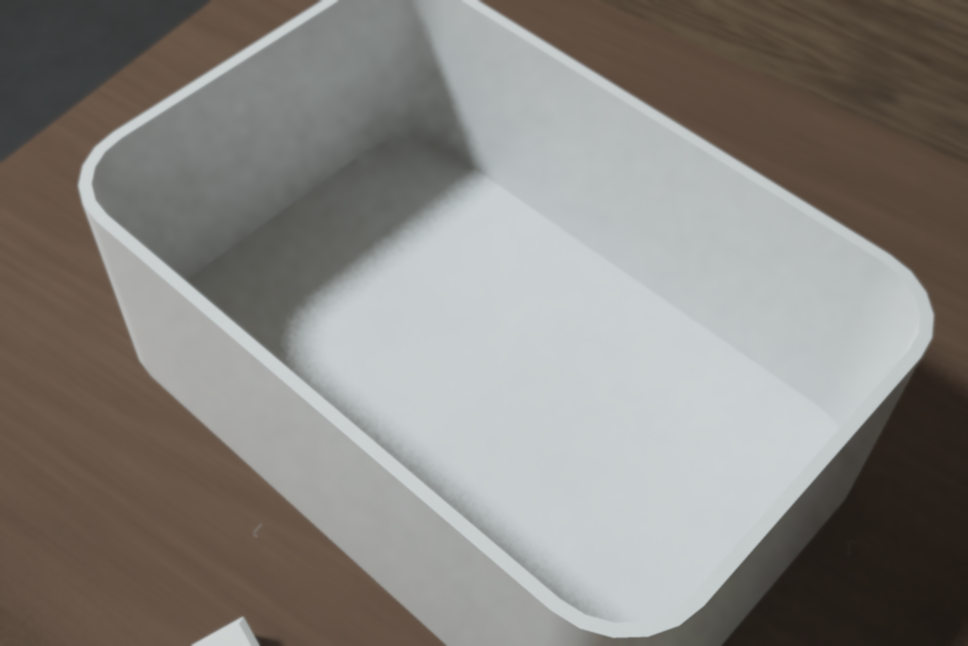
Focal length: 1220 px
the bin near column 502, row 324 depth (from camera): 39.7cm
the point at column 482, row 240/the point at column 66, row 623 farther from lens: The point at column 482, row 240
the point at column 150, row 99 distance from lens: 46.0cm
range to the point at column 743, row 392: 38.3cm
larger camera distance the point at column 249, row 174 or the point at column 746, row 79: The point at column 746, row 79
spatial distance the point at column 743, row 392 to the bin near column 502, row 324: 7.9cm
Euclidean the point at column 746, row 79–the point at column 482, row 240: 13.3cm
